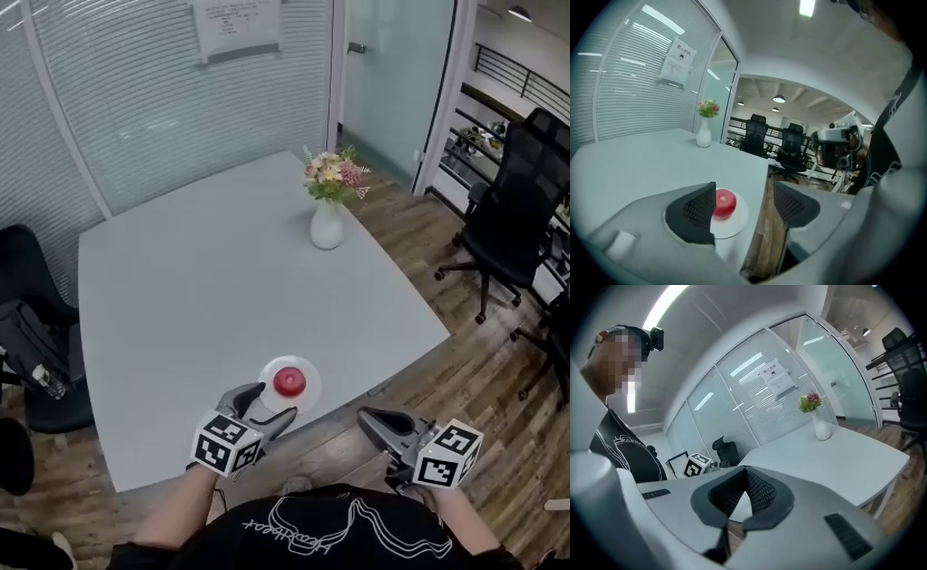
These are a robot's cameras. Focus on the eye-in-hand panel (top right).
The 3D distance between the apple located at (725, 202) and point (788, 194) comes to 6.0 in.
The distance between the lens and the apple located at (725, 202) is 6.2 in.
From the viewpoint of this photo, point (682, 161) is 13.1 in away.
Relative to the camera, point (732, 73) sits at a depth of 64.4 in.
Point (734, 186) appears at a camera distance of 11.4 in.
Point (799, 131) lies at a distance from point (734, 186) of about 71.1 in.
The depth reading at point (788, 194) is 2.5 in.
